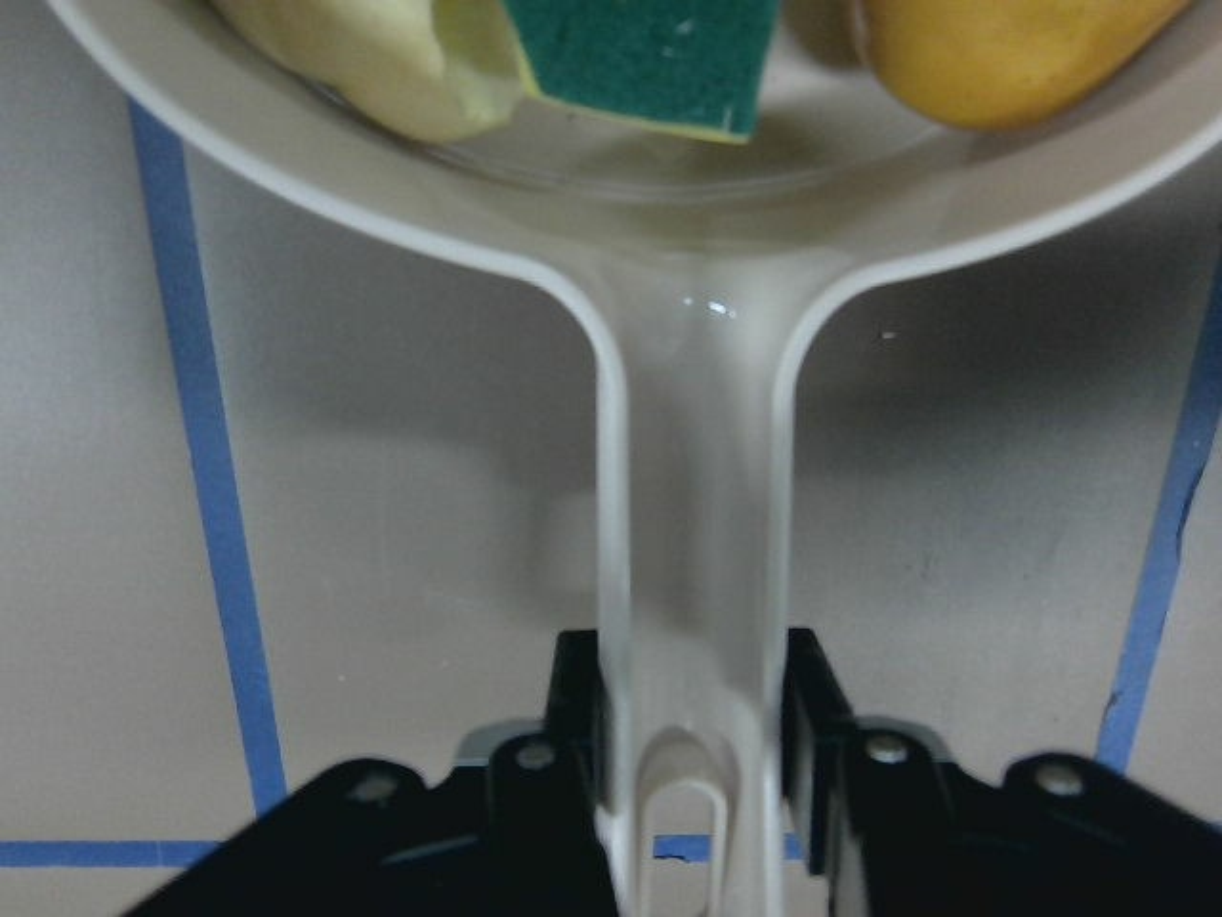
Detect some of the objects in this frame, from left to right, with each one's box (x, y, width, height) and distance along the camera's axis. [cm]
1. pale yellow plastic fruit: [212, 0, 309, 141], 15.5 cm
2. green yellow sponge: [502, 0, 277, 141], 12.7 cm
3. pale yellow plastic fruit: [852, 0, 339, 130], 14.8 cm

